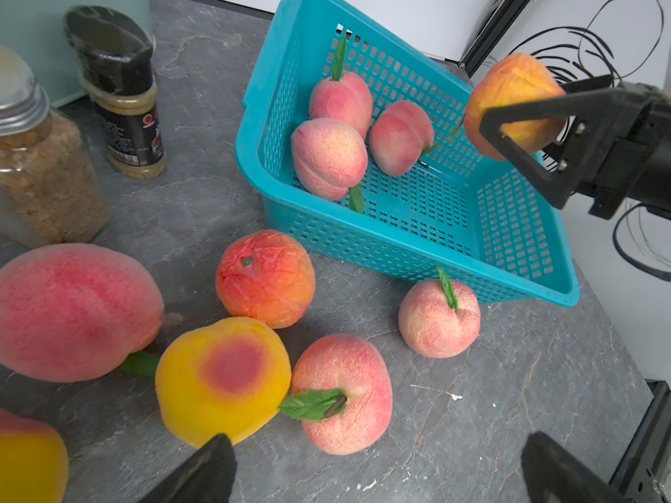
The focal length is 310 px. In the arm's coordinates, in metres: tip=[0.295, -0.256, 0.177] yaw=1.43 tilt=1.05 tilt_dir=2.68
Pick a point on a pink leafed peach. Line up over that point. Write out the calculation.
Pink leafed peach: at (346, 400)
Spot straight below the gripper: (266, 449)
Gap right in the image ≈ 0.037 m
Gap up in the image ≈ 0.027 m
Image right, in the arm's axes = (cos(yaw), sin(yaw)) = (cos(1.43), sin(1.43)) = (0.140, 0.990)
Image up, in the arm's axes = (-sin(yaw), cos(yaw)) = (-0.990, 0.140)
Move = gap right * image right + gap up * image up = 0.037 * (0.140, 0.990) + 0.027 * (-0.990, 0.140) = (-0.022, 0.040) m
New position = tip + move = (0.295, -0.256) + (-0.022, 0.040) = (0.273, -0.216) m
Length of the move = sqrt((-0.022)^2 + 0.040^2) = 0.046 m
Lined up before moving (within 0.02 m)? 0.046 >= 0.02, so no
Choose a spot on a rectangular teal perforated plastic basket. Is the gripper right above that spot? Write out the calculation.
Rectangular teal perforated plastic basket: at (392, 239)
Spot straight below the gripper: (266, 449)
Gap right in the image ≈ 0.049 m
Gap up in the image ≈ 0.128 m
Image right, in the arm's axes = (cos(yaw), sin(yaw)) = (cos(1.43), sin(1.43)) = (0.140, 0.990)
Image up, in the arm's axes = (-sin(yaw), cos(yaw)) = (-0.990, 0.140)
Move = gap right * image right + gap up * image up = 0.049 * (0.140, 0.990) + 0.128 * (-0.990, 0.140) = (-0.120, 0.066) m
New position = tip + move = (0.295, -0.256) + (-0.120, 0.066) = (0.175, -0.190) m
Length of the move = sqrt((-0.120)^2 + 0.066^2) = 0.137 m
Lined up (within 0.02 m)? 0.137 >= 0.02, so no
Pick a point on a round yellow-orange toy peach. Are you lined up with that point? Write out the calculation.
Round yellow-orange toy peach: at (506, 81)
Spot straight below the gripper: (266, 449)
Gap right in the image ≈ 0.087 m
Gap up in the image ≈ 0.208 m
Image right, in the arm's axes = (cos(yaw), sin(yaw)) = (cos(1.43), sin(1.43)) = (0.140, 0.990)
Image up, in the arm's axes = (-sin(yaw), cos(yaw)) = (-0.990, 0.140)
Move = gap right * image right + gap up * image up = 0.087 * (0.140, 0.990) + 0.208 * (-0.990, 0.140) = (-0.194, 0.115) m
New position = tip + move = (0.295, -0.256) + (-0.194, 0.115) = (0.101, -0.141) m
Length of the move = sqrt((-0.194)^2 + 0.115^2) = 0.226 m
Lined up (within 0.02 m)? 0.226 >= 0.02, so no
